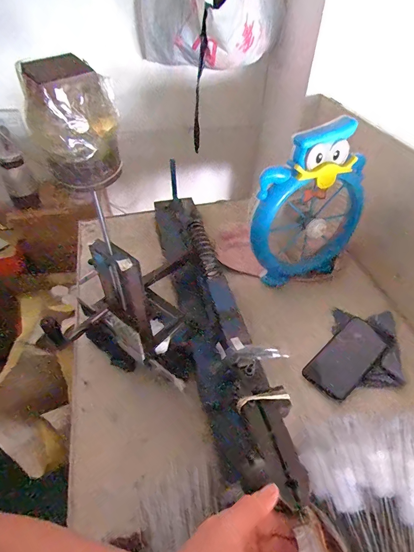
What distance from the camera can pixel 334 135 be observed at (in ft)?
1.765

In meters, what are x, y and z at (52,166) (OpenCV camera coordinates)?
(-0.117, -0.084, 0.253)

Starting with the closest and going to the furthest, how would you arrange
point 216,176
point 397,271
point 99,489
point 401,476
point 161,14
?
1. point 401,476
2. point 99,489
3. point 397,271
4. point 161,14
5. point 216,176

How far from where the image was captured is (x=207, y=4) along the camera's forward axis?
0.599 m

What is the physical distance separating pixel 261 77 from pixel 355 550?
1.144 meters

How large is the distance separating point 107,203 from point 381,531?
1.176 meters

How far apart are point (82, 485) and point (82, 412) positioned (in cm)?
10.2

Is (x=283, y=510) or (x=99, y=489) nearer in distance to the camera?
(x=283, y=510)

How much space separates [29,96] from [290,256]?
0.558 meters

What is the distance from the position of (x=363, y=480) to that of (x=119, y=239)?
0.686 metres

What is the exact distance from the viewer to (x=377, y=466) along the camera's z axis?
0.360 meters

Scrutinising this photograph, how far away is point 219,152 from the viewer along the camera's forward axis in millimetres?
1205

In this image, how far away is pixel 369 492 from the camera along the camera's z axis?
1.167ft

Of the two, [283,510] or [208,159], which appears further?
[208,159]

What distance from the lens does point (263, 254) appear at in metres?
0.654

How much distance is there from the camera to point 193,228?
610 mm

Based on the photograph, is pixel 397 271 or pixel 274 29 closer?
pixel 397 271

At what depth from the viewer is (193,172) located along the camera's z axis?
121.4cm

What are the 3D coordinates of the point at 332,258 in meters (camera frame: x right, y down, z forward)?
(0.264, -0.037, 0.701)

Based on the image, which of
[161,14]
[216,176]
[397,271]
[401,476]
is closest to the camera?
[401,476]

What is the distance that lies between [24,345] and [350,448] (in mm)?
581

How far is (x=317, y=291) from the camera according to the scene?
0.687 m

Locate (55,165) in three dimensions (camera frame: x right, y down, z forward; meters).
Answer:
(-0.115, -0.084, 0.254)
